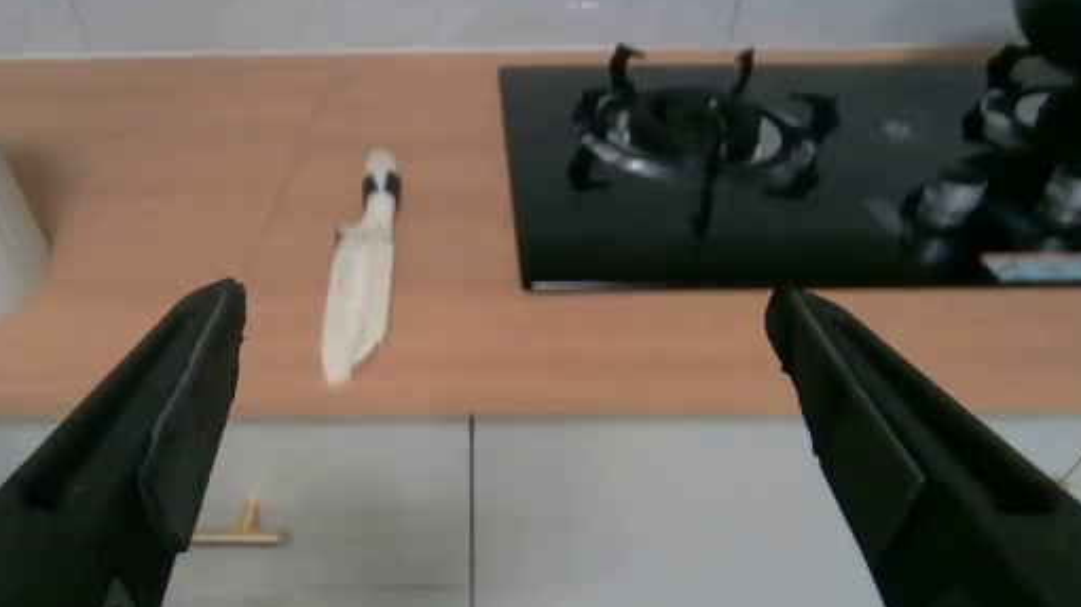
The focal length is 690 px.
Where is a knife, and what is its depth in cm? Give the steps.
Pixel: (358, 278)
Endpoints: (331, 264), (392, 271)
Span in the image = sqrt((392 - 331)^2 + (271 - 264)^2) = 61 px
Physical span ≈ 4.6 cm
Depth = focal length * physical span / span in the image = 690 * 4.6 / 61 = 52.0 cm
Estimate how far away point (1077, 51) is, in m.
0.59
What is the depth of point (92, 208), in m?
0.58
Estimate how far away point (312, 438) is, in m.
0.47
